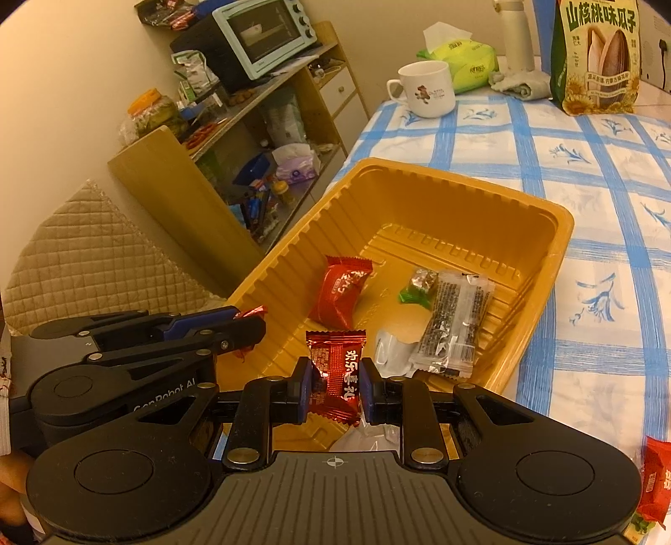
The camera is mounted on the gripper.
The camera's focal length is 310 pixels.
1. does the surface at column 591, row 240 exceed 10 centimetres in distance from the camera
Yes
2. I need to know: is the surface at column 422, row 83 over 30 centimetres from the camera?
Yes
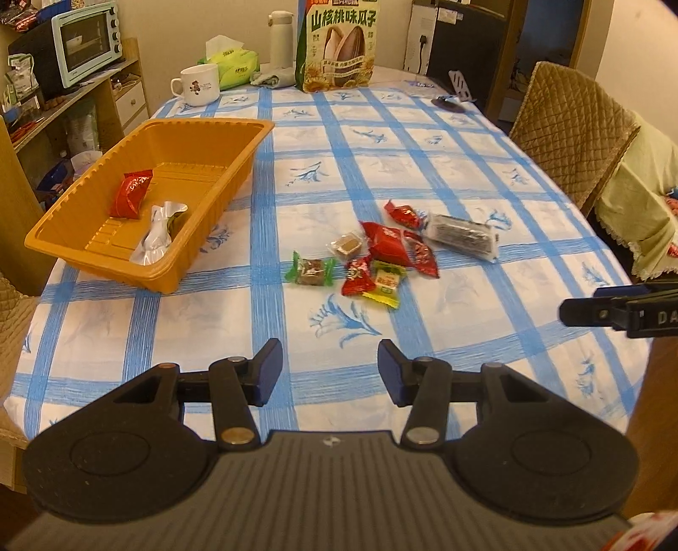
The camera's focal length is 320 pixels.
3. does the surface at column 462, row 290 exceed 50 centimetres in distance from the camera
No
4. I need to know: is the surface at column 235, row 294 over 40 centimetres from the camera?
No
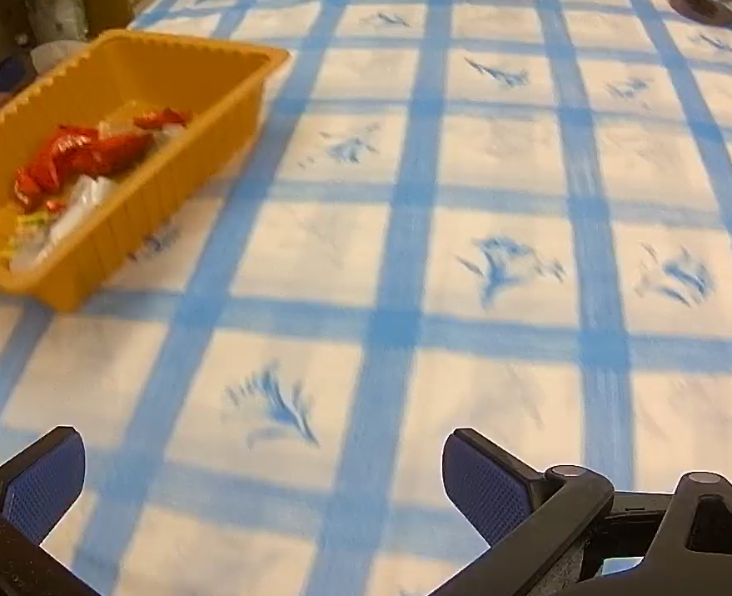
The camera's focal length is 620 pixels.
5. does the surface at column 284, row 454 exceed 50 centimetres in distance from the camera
No
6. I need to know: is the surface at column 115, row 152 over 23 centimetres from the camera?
Yes
